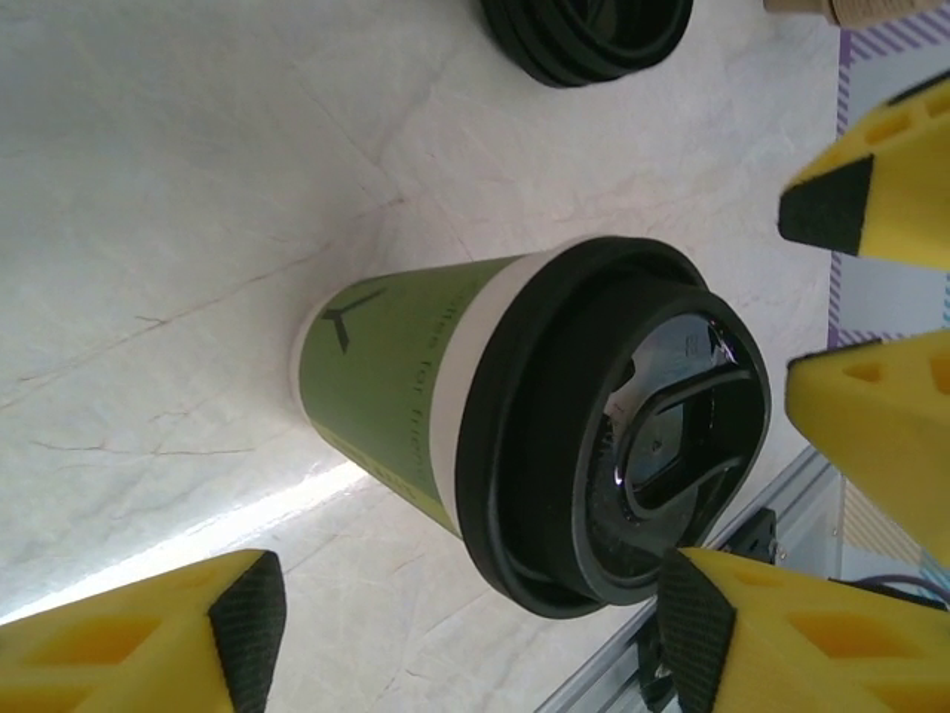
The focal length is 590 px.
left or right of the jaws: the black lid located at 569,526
right
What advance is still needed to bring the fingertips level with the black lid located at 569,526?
16 millimeters
